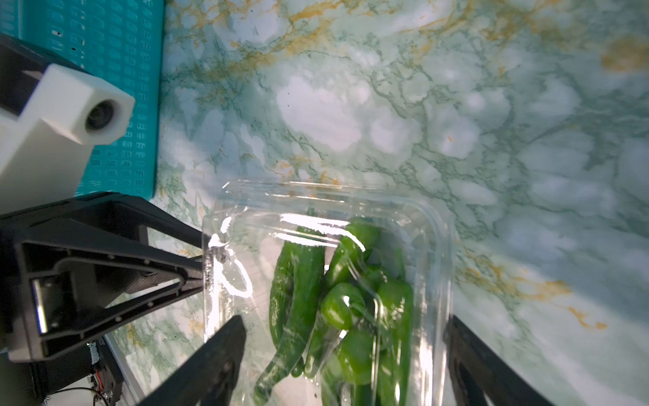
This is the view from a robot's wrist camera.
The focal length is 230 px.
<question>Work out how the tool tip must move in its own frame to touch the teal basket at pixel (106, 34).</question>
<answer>Left: 23.2 centimetres, up: 12.4 centimetres, forward: 20.6 centimetres</answer>
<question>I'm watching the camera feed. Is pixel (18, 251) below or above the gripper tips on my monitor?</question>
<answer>Above</answer>
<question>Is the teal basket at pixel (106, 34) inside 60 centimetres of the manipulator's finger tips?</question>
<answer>Yes</answer>
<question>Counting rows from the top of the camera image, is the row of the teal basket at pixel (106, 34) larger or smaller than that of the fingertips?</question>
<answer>Smaller</answer>
